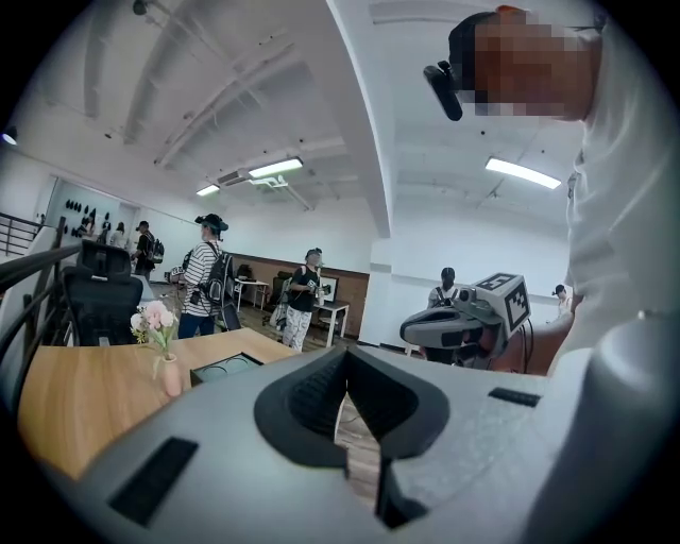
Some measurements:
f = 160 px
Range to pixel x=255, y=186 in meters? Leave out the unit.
3.35
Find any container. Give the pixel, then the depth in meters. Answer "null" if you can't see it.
x=228, y=369, 0.45 m
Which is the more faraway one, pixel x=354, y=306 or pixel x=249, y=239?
pixel x=249, y=239
